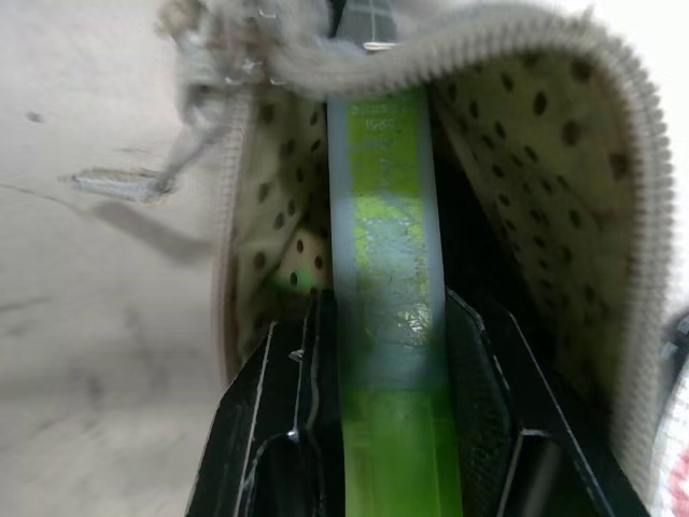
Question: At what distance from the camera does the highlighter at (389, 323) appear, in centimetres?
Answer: Depth: 8.5 cm.

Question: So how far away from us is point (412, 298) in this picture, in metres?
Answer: Somewhere near 0.085 m.

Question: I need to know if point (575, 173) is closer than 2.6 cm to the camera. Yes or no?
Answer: No.

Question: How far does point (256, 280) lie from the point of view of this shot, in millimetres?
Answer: Roughly 93 mm from the viewpoint.

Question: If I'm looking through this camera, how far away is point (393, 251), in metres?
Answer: Roughly 0.085 m from the viewpoint.

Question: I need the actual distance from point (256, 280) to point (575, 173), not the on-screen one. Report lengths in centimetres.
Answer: It comes to 6.4 cm.

